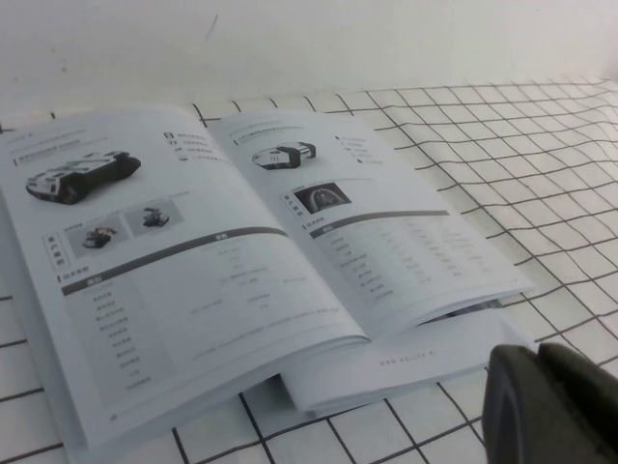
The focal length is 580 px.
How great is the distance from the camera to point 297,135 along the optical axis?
0.600m

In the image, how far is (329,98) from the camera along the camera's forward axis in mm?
729

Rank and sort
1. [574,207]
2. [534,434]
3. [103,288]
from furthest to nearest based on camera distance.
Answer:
[574,207] → [103,288] → [534,434]

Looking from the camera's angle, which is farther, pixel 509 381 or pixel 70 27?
pixel 70 27

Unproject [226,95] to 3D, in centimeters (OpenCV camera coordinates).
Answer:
(-9.0, -16.5, 66.6)

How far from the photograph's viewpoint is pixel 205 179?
1.580ft

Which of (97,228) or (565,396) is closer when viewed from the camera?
(565,396)

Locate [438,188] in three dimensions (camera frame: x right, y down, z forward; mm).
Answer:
(144, -56, 632)

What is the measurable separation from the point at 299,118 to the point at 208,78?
110 millimetres

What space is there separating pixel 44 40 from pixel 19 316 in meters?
0.270

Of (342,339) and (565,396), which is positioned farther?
(342,339)

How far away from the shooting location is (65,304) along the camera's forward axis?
0.389 meters

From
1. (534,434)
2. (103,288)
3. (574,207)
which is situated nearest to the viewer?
(534,434)

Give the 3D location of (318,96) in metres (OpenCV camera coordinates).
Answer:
(0.016, -0.178, 0.724)

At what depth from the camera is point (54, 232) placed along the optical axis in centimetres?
43.1

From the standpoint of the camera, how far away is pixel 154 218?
0.441 m

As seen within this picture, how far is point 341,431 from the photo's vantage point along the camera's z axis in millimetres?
383

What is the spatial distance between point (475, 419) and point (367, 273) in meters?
0.133

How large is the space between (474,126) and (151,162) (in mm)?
448

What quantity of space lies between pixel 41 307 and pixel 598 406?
385mm

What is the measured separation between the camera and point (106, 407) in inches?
13.57

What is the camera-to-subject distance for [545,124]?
0.803 m

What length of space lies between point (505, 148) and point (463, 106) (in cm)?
9.5
